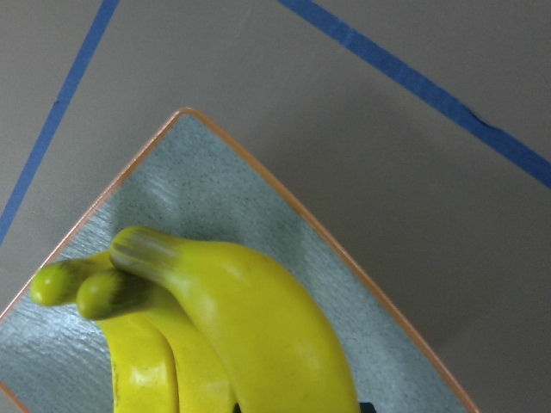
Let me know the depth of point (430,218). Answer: 22.0 cm
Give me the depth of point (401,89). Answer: 21.3 cm
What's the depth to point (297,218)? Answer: 17.7 cm
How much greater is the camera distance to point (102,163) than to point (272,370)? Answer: 14.4 cm
